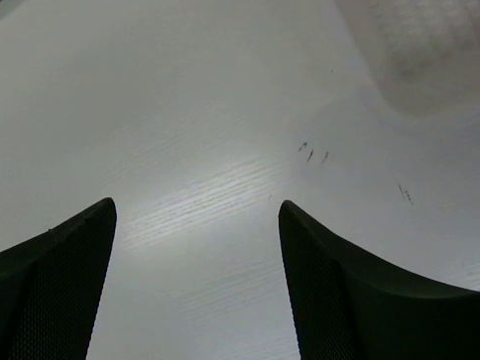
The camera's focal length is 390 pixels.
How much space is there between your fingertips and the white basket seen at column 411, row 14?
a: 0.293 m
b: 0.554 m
a
